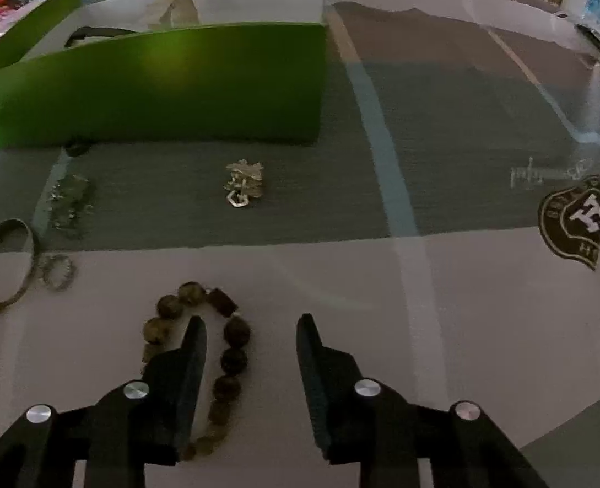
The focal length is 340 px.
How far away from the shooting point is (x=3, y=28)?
357mm

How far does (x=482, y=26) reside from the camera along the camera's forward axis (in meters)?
0.31

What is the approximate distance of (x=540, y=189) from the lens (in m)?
0.19

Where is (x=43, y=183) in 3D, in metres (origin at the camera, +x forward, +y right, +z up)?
(0.177, -0.170, 0.041)

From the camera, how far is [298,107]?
0.17 m

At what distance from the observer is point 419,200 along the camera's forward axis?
0.582 ft

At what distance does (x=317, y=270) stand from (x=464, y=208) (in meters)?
0.09

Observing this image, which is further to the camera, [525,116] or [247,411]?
[525,116]

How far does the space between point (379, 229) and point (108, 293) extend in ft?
0.45

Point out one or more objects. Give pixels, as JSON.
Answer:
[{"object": "dull metal bangle", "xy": [4, 267]}]

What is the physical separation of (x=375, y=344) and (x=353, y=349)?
0.01 meters

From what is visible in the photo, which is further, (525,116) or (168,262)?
(525,116)

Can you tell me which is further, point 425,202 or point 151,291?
point 425,202

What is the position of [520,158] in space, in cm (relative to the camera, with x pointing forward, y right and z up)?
(19.9, 15.9, 5.9)

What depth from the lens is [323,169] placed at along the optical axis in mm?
185

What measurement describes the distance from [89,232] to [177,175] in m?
0.06

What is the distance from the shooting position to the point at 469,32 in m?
0.29

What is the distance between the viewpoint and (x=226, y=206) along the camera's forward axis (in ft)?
0.56
